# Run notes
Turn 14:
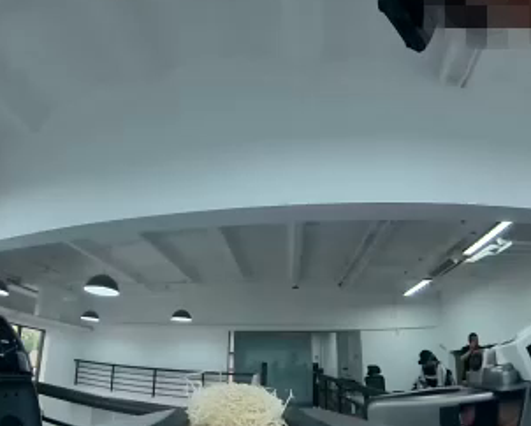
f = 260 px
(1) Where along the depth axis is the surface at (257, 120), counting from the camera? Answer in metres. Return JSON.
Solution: {"estimate_m": 2.03}
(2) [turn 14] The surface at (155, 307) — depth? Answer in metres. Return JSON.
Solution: {"estimate_m": 6.65}
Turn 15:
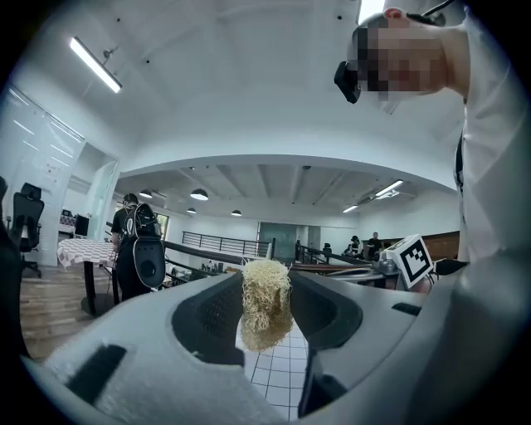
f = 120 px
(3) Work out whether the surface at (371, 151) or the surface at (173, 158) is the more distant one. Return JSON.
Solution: {"estimate": "surface at (173, 158)"}
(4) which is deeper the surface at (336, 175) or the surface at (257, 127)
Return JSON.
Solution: {"estimate": "surface at (336, 175)"}
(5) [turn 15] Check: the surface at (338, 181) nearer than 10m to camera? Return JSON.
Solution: {"estimate": true}
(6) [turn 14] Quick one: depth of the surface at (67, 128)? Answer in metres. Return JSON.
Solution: {"estimate_m": 2.40}
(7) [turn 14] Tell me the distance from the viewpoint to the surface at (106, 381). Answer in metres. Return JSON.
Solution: {"estimate_m": 6.14}
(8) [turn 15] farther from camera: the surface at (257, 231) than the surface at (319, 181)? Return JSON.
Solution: {"estimate": true}
